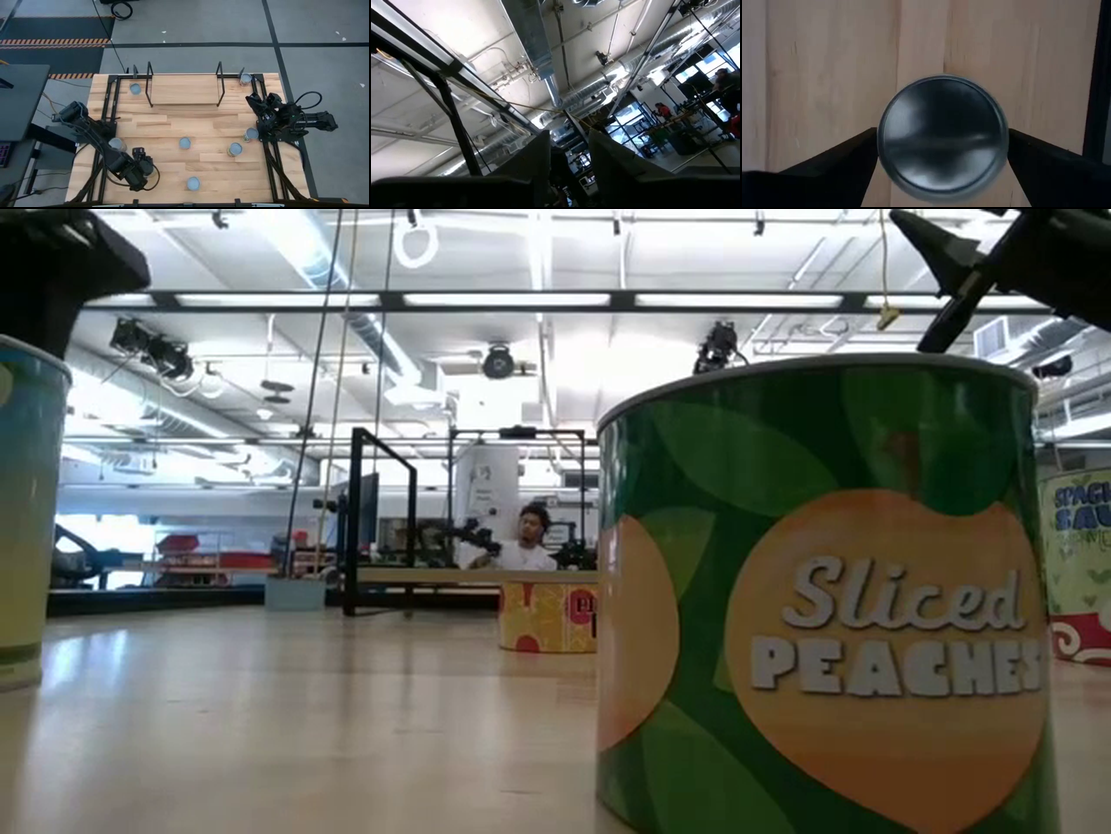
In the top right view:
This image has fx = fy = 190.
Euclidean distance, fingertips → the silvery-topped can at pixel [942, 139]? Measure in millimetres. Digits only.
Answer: 18
